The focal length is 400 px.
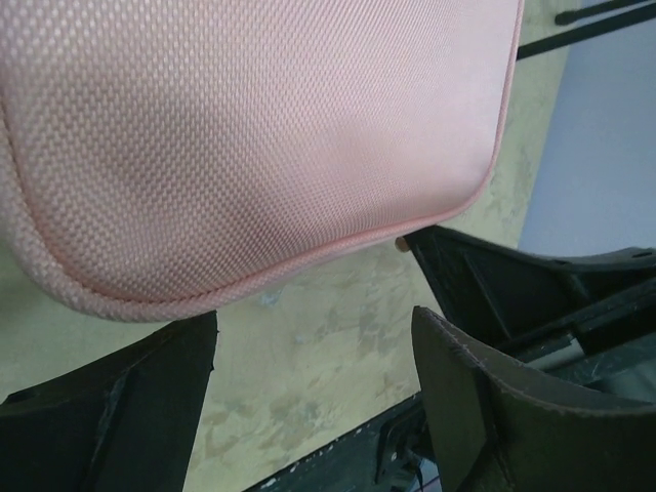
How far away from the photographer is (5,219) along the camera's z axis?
72 millimetres

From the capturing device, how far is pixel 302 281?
0.268 metres

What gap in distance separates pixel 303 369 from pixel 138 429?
21.2 centimetres

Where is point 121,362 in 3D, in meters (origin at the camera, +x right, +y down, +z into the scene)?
(-0.050, 0.026, 0.092)

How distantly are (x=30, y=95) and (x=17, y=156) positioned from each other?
11mm

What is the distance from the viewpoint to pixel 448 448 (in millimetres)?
104

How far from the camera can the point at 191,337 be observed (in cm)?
12.1

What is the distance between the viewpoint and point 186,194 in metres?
0.089

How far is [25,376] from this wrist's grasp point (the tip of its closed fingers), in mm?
115

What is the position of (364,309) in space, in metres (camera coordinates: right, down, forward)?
(0.025, 0.051, 0.339)

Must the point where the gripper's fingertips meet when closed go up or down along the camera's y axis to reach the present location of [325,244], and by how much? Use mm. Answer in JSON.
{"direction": "up", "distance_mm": 26}

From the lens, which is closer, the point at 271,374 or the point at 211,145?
the point at 211,145

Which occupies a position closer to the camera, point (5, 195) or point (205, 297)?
point (5, 195)

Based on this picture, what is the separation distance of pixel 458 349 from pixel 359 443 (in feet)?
1.077

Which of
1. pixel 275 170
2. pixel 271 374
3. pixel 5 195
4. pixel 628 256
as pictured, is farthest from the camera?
pixel 271 374

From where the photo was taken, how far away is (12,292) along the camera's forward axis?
144 mm

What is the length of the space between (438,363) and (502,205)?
50.1 centimetres

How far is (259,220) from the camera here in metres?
0.105

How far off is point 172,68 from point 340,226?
6.8cm

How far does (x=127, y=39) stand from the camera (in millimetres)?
72

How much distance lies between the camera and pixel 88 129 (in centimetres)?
7.3

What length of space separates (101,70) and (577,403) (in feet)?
0.327

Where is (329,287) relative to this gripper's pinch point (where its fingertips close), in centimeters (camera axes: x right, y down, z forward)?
(0.4, 0.4, 14.5)

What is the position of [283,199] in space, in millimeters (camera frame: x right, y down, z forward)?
(-14, -13, 107)

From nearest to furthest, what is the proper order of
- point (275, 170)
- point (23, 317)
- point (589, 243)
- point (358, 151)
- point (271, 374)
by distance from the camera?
1. point (275, 170)
2. point (358, 151)
3. point (23, 317)
4. point (271, 374)
5. point (589, 243)

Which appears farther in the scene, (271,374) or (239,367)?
(271,374)

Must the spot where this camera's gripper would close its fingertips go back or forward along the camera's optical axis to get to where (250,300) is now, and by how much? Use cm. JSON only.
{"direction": "forward", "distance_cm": 8.8}
